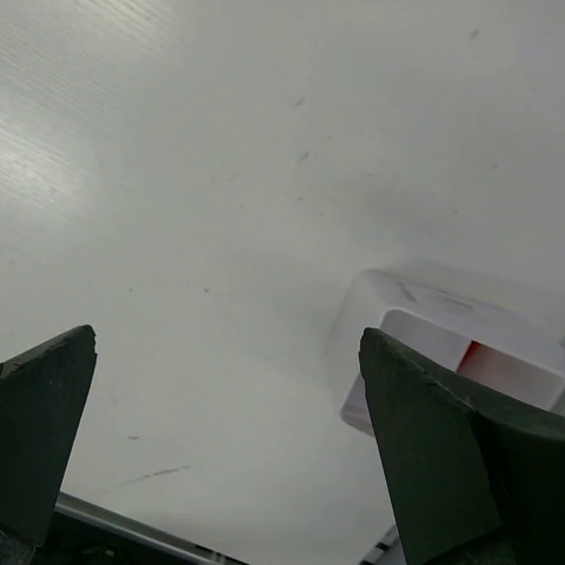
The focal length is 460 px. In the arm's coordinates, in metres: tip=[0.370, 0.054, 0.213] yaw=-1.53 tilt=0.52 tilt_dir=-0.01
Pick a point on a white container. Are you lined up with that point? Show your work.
White container: at (534, 371)
Where the gripper would land: (231, 209)
Offset right in the picture ≈ 0.187 m
Offset up in the picture ≈ -0.083 m
Picture right, in the arm's axes = (cos(yaw), sin(yaw)) = (cos(-1.53), sin(-1.53)) = (0.041, -0.999)
Picture up, in the arm's axes = (-sin(yaw), cos(yaw)) = (0.999, 0.041)
Move = offset right * picture right + offset up * picture up = 0.187 * (0.041, -0.999) + (-0.083) * (0.999, 0.041) = (-0.075, -0.190) m
Target = tip + move = (0.370, 0.054) + (-0.075, -0.190) = (0.295, -0.136) m
Length of the move = sqrt((-0.075)^2 + (-0.190)^2) = 0.204 m
Lined up (within 0.02 m)? 0.204 >= 0.02, so no
